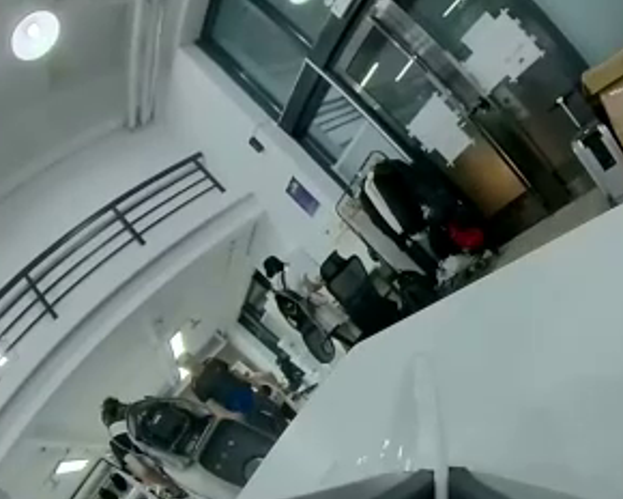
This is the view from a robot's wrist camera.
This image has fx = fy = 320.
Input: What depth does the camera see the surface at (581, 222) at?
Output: 1.782 meters
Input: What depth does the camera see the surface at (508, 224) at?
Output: 2.735 meters
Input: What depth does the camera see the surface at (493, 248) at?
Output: 2.910 meters
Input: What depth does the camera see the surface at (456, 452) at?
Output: 0.193 meters
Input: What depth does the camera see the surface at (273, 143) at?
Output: 3.862 meters
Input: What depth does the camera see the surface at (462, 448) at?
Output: 0.190 meters
